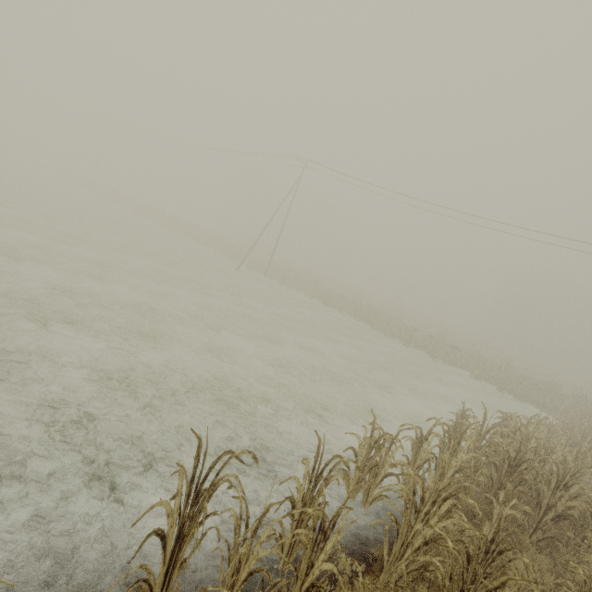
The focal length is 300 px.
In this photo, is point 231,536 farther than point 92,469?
No

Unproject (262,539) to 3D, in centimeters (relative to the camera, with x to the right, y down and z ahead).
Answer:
(-33, 236, 286)

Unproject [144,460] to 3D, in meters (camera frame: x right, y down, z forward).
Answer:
(-2.47, 2.68, 4.84)

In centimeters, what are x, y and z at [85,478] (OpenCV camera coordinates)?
(-295, 257, 416)

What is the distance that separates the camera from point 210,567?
3566 mm

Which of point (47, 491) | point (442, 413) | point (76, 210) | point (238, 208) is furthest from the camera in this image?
point (238, 208)

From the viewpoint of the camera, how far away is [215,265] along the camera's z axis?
2934 centimetres

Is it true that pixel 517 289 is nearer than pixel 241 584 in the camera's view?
No

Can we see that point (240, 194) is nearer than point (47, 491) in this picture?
No

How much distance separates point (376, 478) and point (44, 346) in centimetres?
756

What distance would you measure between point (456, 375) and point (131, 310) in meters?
23.5

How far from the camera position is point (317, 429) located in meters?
7.79

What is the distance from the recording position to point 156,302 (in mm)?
12383

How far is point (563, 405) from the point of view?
19391 millimetres

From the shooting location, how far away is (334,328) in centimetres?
2262

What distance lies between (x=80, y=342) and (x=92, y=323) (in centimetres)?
133

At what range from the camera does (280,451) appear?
6.29m

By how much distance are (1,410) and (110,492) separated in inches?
94.5

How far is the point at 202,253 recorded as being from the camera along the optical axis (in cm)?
3300

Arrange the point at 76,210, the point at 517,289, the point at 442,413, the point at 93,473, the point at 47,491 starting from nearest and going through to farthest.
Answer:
the point at 47,491, the point at 93,473, the point at 442,413, the point at 76,210, the point at 517,289

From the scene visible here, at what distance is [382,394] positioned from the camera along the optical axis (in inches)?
505
